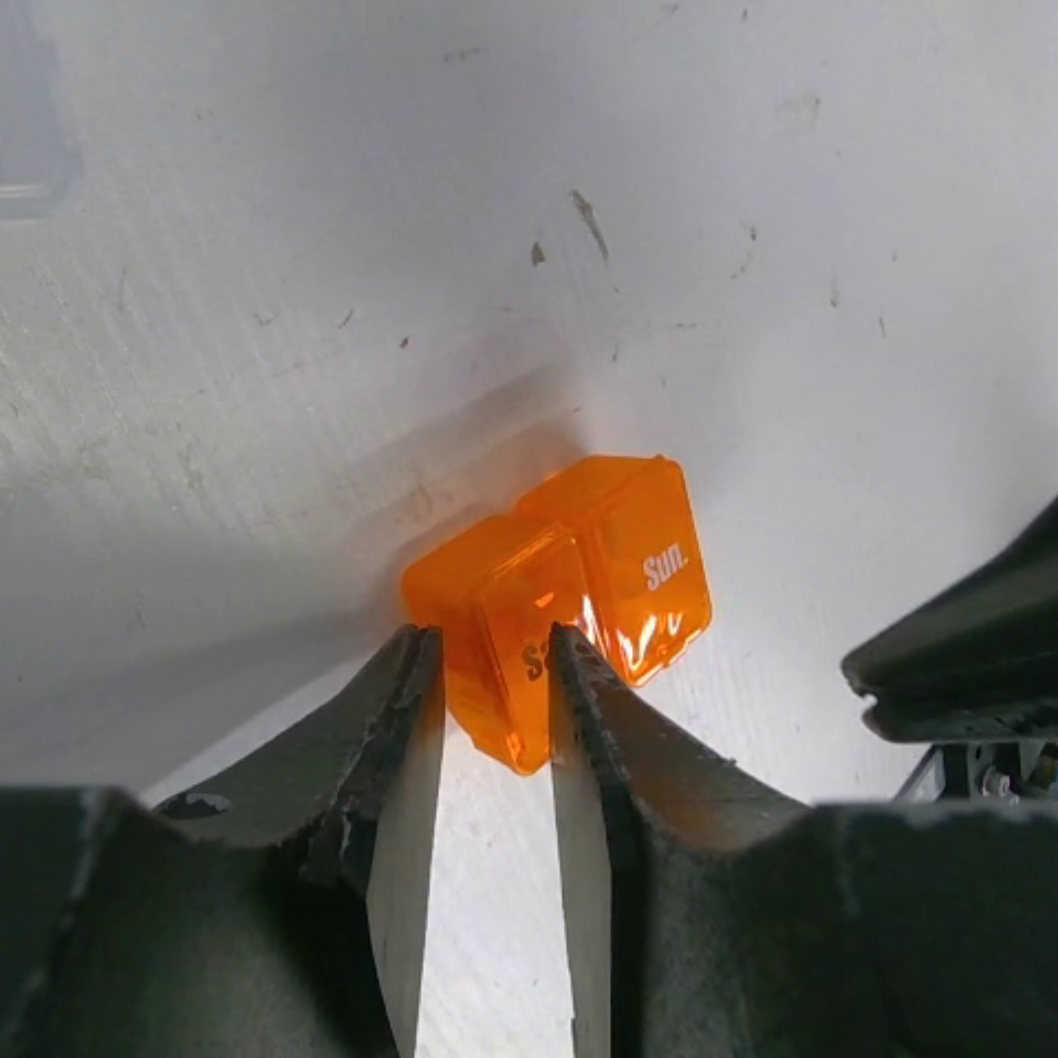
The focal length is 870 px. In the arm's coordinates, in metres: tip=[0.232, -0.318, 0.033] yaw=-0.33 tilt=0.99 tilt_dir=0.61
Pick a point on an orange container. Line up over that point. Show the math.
Orange container: at (591, 583)
Going straight down, the gripper lands at: (493, 642)
Offset right in the image ≈ 0.017 m
Offset up in the image ≈ 0.010 m
Image right, in the arm's axes = (cos(yaw), sin(yaw)) = (cos(-0.33), sin(-0.33)) = (0.946, -0.324)
Image up, in the arm's axes = (-sin(yaw), cos(yaw)) = (0.324, 0.946)
Move = offset right * image right + offset up * image up = 0.017 * (0.946, -0.324) + 0.010 * (0.324, 0.946) = (0.019, 0.004) m
Target = tip + move = (0.232, -0.318) + (0.019, 0.004) = (0.251, -0.314) m
Length of the move = sqrt(0.019^2 + 0.004^2) = 0.019 m
Lined up before the move (within 0.02 m)? 0.019 < 0.02, so yes
